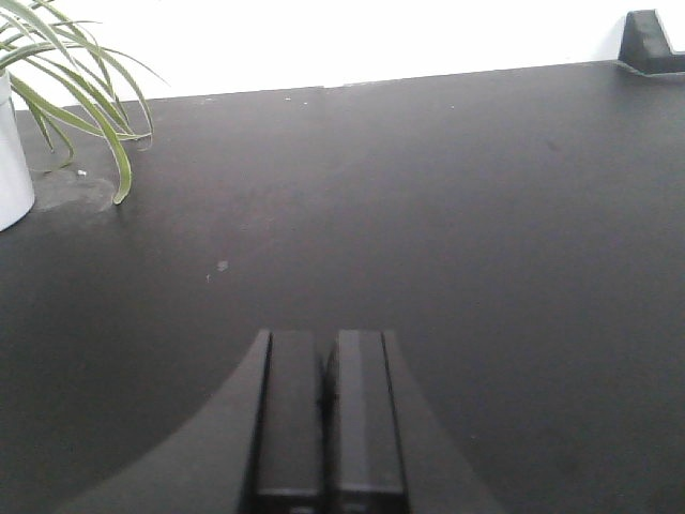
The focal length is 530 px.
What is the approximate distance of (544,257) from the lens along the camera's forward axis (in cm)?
38.8

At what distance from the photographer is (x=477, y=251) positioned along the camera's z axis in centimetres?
40.4

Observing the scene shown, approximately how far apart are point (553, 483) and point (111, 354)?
26.2 cm

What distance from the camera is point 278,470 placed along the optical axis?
0.081 meters

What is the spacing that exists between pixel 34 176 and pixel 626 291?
60.8cm

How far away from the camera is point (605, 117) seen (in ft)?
2.004

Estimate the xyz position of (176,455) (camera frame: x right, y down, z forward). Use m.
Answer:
(-0.022, 0.032, 0.077)

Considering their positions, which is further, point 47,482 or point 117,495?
point 47,482

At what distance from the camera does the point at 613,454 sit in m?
0.247

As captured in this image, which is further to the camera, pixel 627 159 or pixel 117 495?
pixel 627 159

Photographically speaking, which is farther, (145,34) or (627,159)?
(145,34)

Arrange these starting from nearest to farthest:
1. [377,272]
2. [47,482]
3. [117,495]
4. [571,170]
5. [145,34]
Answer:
1. [117,495]
2. [47,482]
3. [377,272]
4. [571,170]
5. [145,34]

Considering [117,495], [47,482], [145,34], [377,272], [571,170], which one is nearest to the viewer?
[117,495]

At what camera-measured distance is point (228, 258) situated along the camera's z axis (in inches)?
16.78

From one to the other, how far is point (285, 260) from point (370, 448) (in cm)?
33.9

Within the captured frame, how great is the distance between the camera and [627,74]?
0.734 meters

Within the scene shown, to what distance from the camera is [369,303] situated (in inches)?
14.21

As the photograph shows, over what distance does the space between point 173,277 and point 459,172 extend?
290 mm

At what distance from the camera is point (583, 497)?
23.0 cm

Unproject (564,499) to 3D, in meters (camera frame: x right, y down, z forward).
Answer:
(0.101, 0.115, 0.230)

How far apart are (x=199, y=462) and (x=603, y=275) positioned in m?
0.354

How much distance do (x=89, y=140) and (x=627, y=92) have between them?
69.9 centimetres

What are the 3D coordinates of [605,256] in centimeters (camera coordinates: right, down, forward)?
(19.8, 1.6, 38.2)
